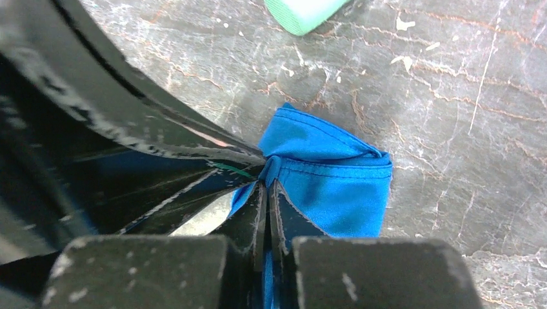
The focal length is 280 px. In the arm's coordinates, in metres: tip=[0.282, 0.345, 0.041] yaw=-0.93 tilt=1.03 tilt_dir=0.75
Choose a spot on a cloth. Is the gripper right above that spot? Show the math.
Cloth: pixel (331, 170)
Going straight down, the gripper lands at: (278, 187)
Gap right in the image ~ 0.033 m
Gap up in the image ~ 0.009 m
Image right, in the arm's axes = (cos(yaw), sin(yaw)) = (cos(-0.93), sin(-0.93)) = (0.598, -0.802)
Image up, in the arm's axes = (-sin(yaw), cos(yaw)) = (0.802, 0.598)
Move = gap right * image right + gap up * image up = 0.033 * (0.598, -0.802) + 0.009 * (0.802, 0.598) = (0.027, -0.021) m
Goal = tip + move = (0.282, 0.345) + (0.027, -0.021) = (0.309, 0.324) m
Distance to move = sqrt(0.027**2 + (-0.021)**2) = 0.034 m
Lined up (within 0.02 m)? 0.034 >= 0.02, so no
